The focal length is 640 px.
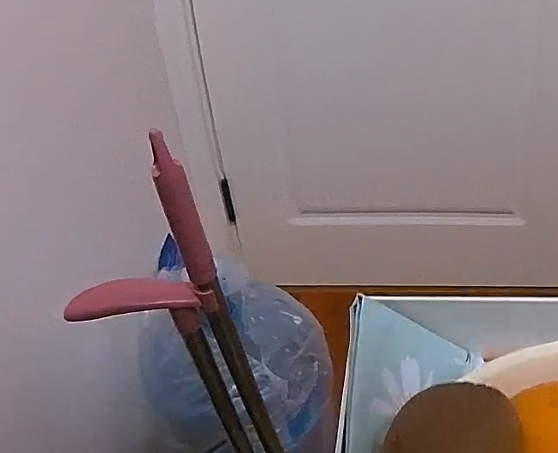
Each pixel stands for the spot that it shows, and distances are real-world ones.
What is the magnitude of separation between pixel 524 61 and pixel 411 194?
365 mm

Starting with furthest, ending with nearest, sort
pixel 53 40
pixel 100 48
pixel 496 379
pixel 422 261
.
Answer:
1. pixel 422 261
2. pixel 100 48
3. pixel 53 40
4. pixel 496 379

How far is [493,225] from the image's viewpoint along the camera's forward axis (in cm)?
129.1

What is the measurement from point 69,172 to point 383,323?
71.4cm

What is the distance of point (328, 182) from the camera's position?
1310 millimetres

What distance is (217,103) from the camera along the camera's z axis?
4.091ft

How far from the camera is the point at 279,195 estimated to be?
135.4 cm

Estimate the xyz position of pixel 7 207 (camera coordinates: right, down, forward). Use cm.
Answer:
(-33.8, -3.0, 74.4)

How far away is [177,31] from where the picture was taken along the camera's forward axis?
3.789ft

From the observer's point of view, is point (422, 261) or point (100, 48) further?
point (422, 261)

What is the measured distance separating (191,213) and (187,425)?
21.02 inches

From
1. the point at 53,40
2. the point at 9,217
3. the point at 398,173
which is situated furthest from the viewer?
the point at 398,173

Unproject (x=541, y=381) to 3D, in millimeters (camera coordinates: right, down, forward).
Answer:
(113, 67, 257)

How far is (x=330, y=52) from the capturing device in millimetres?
1137

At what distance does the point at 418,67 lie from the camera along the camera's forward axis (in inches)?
44.16

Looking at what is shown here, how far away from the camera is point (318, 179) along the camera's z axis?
1311 mm

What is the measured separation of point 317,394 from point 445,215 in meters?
0.60

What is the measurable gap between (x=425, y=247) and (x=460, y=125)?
306 millimetres

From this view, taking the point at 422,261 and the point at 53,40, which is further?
the point at 422,261

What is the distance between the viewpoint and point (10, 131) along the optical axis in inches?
29.38

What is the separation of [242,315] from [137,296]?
406 mm

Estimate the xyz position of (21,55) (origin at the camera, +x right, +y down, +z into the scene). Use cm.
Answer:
(-33.7, -22.1, 75.6)
